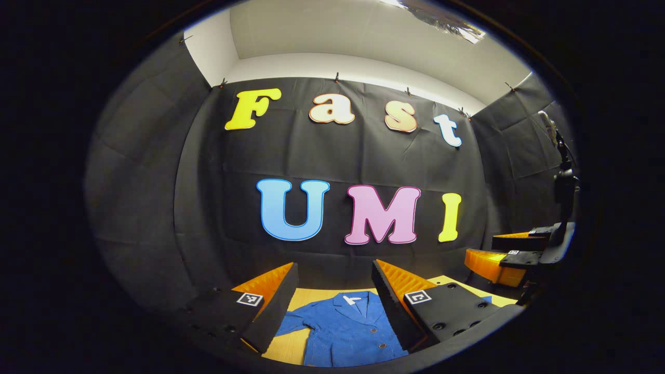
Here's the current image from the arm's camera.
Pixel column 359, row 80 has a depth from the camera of 0.71 metres.
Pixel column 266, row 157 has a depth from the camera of 0.68 metres.
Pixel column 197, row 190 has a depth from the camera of 0.62 metres.
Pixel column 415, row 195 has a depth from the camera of 0.68 metres.
